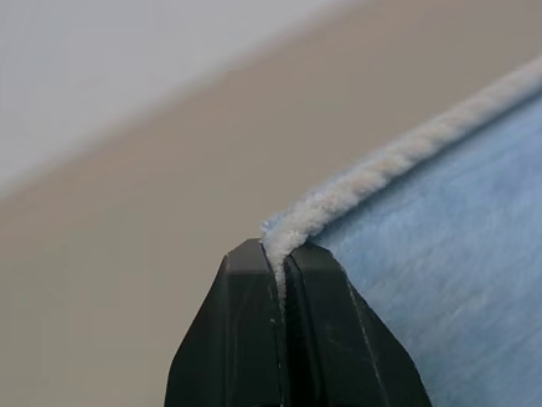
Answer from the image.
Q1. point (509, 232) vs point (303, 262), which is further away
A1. It's point (509, 232).

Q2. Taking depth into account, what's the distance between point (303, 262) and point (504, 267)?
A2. They're about 49mm apart.

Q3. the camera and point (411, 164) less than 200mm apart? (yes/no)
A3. Yes

